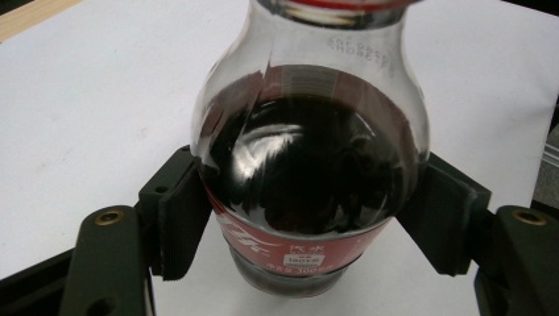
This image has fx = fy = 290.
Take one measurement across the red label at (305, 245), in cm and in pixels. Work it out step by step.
Actual span ≈ 4.3 cm
Edges: (224, 234), (361, 253)
Span in pixels = √((361 − 224)² + (253 − 234)²) = 138 px
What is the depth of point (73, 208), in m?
0.203
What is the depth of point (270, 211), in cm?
6.9
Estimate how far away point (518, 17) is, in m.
0.330
